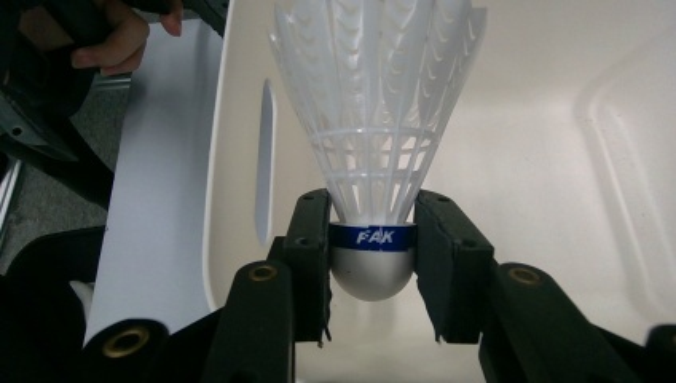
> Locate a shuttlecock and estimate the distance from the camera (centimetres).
x=375, y=144, 8.4 centimeters
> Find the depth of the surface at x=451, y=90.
8.4 centimeters
